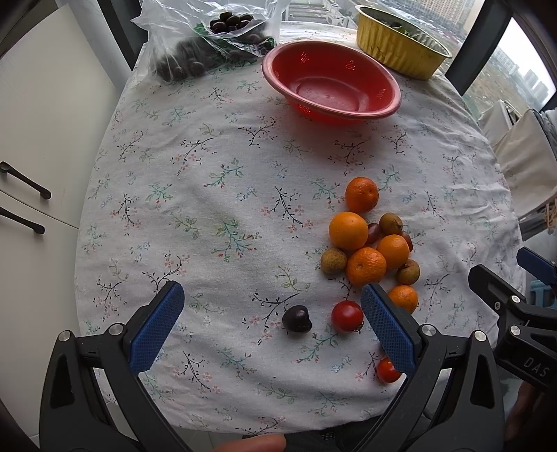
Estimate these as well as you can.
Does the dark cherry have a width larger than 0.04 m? No.
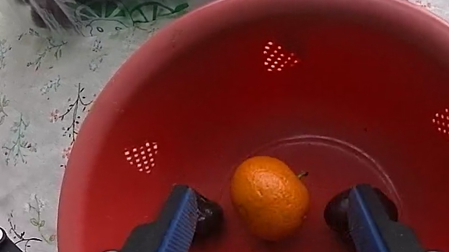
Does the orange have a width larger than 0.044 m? No.
